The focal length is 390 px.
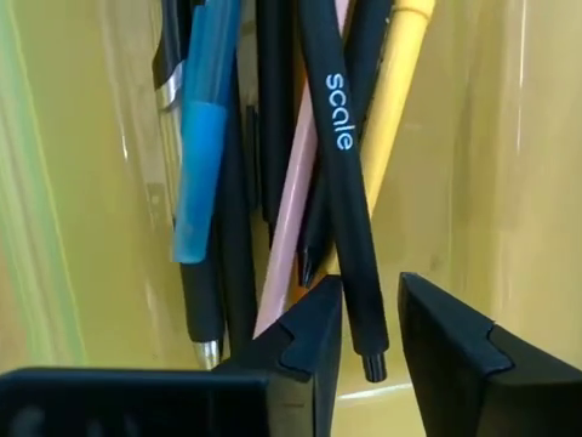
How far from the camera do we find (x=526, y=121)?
0.129 metres

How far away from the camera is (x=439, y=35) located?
0.390ft

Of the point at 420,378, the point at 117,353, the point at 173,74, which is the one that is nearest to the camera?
the point at 420,378

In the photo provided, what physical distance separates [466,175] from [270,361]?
100 mm

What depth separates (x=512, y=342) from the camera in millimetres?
63

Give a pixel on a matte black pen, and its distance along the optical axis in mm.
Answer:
(341, 182), 92 mm

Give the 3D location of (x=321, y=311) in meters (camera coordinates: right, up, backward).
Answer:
(0.006, -0.019, -0.080)

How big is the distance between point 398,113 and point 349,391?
95 millimetres

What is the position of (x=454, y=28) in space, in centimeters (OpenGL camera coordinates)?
(5.1, 5.9, -11.9)

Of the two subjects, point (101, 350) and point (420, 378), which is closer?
point (420, 378)

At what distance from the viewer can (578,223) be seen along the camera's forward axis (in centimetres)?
14.1

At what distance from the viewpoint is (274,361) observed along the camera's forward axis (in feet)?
0.199

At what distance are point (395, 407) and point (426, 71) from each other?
116 millimetres

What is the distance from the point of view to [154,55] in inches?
4.29

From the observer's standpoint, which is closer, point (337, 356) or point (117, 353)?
point (337, 356)

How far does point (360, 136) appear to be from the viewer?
104 mm

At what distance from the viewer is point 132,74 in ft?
0.362

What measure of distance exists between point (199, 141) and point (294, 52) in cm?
3.4
